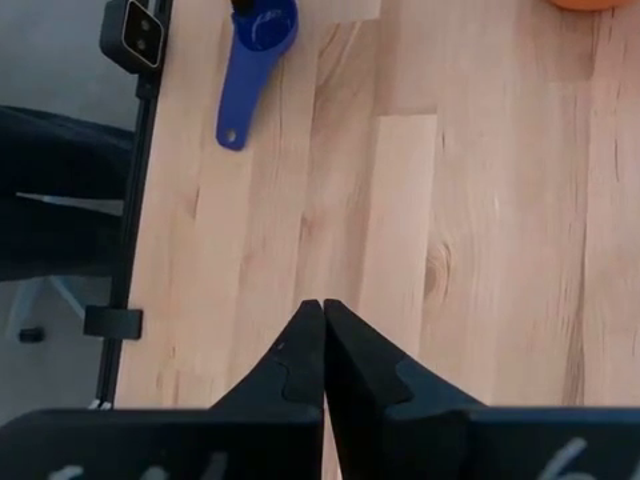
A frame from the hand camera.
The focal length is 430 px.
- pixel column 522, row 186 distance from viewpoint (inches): 12
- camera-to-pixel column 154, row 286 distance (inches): 14
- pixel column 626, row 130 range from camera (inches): 11
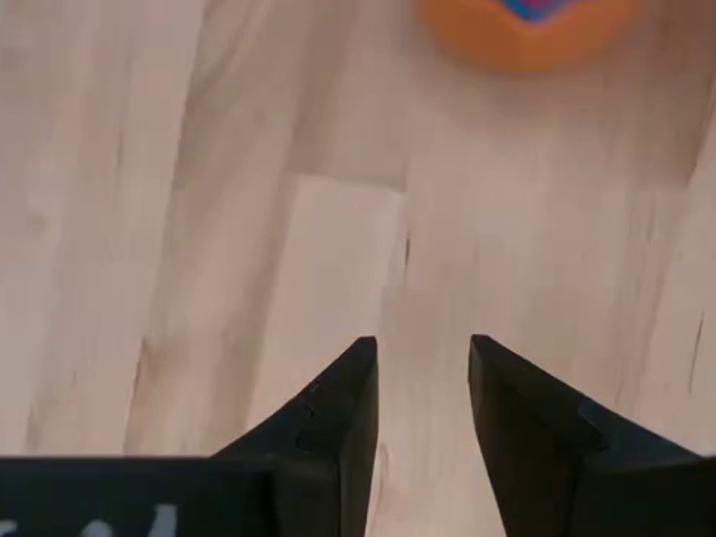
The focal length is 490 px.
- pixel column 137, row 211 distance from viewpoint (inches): 8
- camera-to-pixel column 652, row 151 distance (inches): 6
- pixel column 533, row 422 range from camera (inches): 3
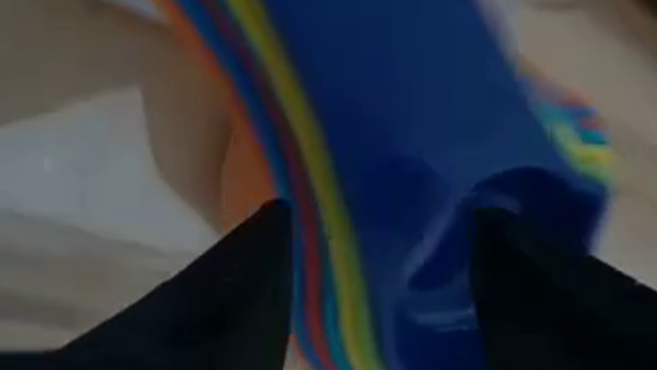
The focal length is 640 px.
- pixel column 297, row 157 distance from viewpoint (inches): 4
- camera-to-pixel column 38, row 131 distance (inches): 6
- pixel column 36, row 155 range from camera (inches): 6
